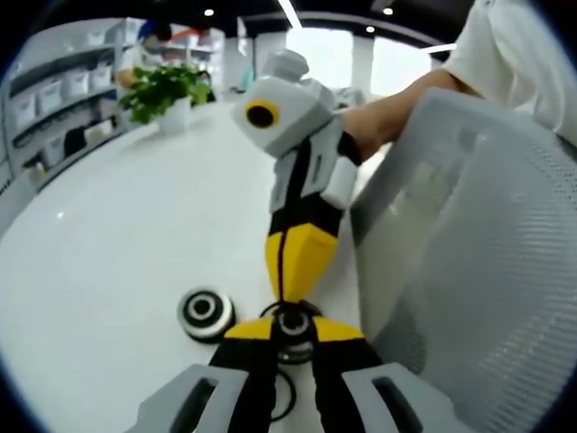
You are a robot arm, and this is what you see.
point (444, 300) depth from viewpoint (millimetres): 116
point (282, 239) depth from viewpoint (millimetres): 137
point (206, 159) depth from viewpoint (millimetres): 392
